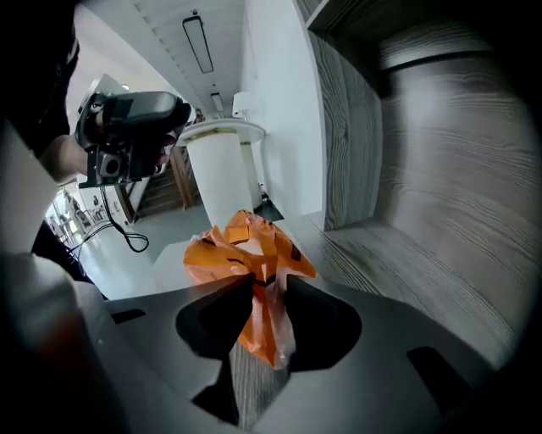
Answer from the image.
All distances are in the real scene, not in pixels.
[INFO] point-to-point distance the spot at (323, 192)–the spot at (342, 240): 8.4 centimetres
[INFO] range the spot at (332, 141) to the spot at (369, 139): 7.9 centimetres
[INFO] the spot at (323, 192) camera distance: 19.3 centimetres
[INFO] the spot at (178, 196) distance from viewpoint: 253.4 centimetres
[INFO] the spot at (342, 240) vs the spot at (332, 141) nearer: the spot at (332, 141)
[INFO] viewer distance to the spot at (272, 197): 136.0 centimetres
